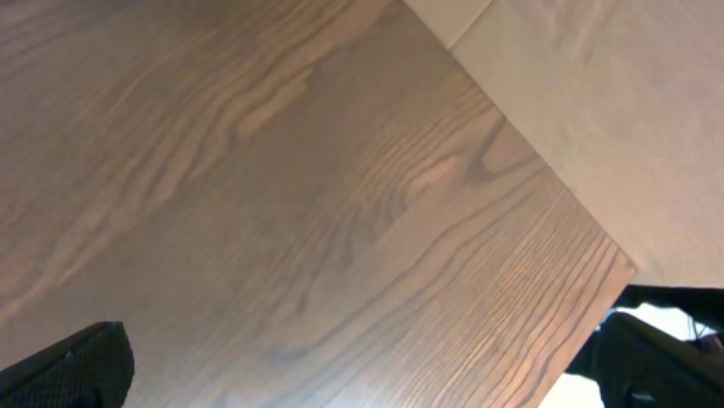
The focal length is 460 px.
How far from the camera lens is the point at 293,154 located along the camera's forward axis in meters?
0.50

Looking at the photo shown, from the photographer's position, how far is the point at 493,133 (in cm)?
57.4

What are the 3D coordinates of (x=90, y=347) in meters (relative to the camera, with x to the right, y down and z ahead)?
(-0.049, 0.026, 0.081)

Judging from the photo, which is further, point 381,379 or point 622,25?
point 381,379

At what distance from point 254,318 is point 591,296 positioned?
0.41 meters

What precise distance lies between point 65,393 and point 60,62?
0.49 m

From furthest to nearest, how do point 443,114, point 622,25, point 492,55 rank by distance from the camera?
point 443,114 → point 492,55 → point 622,25

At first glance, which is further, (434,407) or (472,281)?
(472,281)

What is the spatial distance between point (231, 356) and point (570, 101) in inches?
17.35

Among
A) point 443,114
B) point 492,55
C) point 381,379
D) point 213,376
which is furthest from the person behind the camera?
point 443,114

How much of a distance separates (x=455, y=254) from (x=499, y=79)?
0.22 metres

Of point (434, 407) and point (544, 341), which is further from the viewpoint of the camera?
point (544, 341)

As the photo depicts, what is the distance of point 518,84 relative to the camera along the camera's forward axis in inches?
20.73

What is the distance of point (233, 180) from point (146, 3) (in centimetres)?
22.0

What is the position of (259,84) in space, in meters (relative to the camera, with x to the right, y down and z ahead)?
(-0.115, -0.134, 0.506)

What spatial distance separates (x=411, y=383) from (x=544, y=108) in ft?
1.12

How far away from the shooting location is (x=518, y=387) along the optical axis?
0.53 meters

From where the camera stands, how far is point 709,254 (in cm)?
49.1

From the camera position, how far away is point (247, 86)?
1.645 ft

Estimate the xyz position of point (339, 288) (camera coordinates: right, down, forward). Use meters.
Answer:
(-0.024, 0.090, 0.493)

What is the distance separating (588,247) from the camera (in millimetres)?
583

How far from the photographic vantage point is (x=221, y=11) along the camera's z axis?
508mm

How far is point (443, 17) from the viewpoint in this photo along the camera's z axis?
0.54 metres
